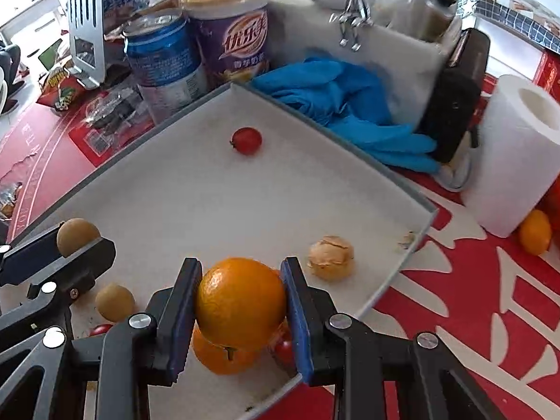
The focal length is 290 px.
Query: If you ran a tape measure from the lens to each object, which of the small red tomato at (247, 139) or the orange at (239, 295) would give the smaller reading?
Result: The orange.
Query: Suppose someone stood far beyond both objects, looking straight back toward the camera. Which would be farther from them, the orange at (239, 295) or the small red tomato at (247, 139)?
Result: The orange.
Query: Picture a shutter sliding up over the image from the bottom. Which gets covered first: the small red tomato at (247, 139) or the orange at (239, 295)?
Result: The orange.
